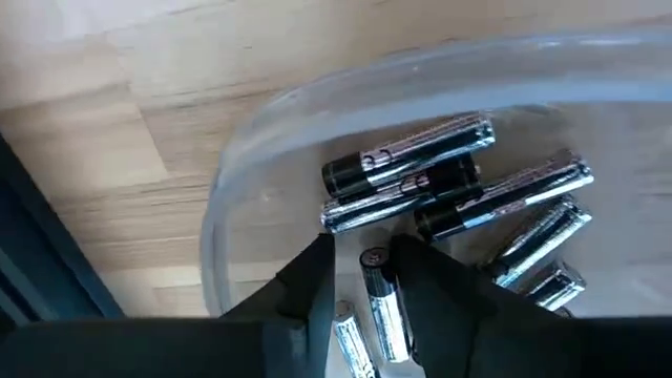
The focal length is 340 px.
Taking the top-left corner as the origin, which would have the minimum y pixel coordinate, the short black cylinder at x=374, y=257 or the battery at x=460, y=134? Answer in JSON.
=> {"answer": "the battery"}
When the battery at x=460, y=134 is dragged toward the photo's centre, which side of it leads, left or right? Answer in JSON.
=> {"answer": "left"}
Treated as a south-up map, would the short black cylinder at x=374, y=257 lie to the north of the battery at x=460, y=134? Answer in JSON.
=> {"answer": "yes"}
